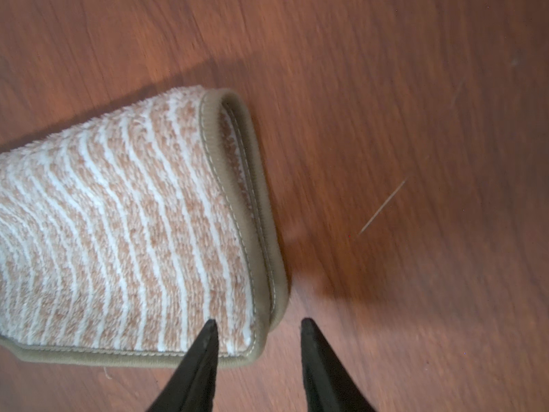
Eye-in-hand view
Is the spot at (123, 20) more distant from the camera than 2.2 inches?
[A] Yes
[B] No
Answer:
[A]
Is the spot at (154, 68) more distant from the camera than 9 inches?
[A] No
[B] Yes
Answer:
[A]
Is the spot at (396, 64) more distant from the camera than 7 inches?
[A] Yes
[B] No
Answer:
[B]
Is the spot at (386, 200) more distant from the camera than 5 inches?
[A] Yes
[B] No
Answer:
[B]
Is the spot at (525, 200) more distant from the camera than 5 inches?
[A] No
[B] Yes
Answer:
[A]
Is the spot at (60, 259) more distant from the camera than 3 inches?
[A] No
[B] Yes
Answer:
[B]
